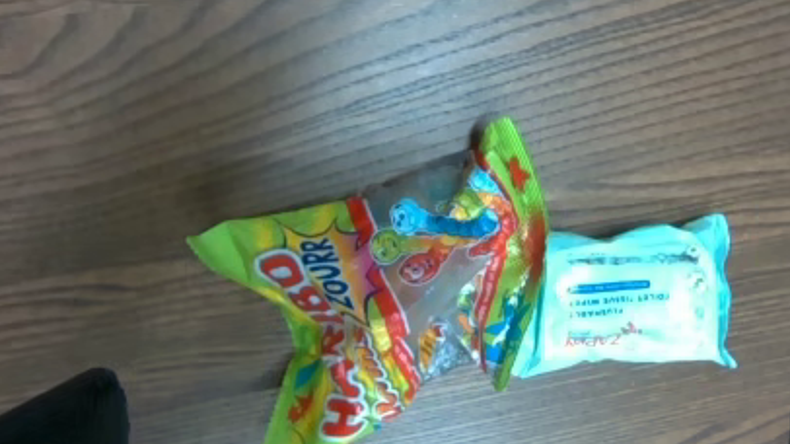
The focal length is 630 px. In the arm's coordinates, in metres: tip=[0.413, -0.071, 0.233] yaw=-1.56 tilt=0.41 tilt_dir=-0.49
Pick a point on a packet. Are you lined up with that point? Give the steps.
Packet: pixel (635, 289)
Spot straight below the gripper: (360, 211)
Error right in the image ~ 0.144 m
Error up in the image ~ -0.046 m
Image right, in the arm's axes = (cos(yaw), sin(yaw)) = (cos(-1.56), sin(-1.56)) = (0.011, -1.000)
Image up, in the arm's axes = (-sin(yaw), cos(yaw)) = (1.000, 0.011)
Move = error right * image right + error up * image up = 0.144 * (0.011, -1.000) + (-0.046) * (1.000, 0.011) = (-0.044, -0.145) m
Goal = tip + move = (0.413, -0.071) + (-0.044, -0.145) = (0.369, -0.216) m
Length of the move = sqrt((-0.044)**2 + (-0.145)**2) = 0.152 m
Lined up (within 0.02 m)? 0.152 >= 0.02, so no
